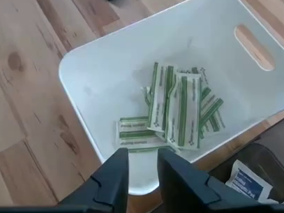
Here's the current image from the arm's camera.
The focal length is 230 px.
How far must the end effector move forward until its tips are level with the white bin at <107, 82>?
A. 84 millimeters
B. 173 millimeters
B
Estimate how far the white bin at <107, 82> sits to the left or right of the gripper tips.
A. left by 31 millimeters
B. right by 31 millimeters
A
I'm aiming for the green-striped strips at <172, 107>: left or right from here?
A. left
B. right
B
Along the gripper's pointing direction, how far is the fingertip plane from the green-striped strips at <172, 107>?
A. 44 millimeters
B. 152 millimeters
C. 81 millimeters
B
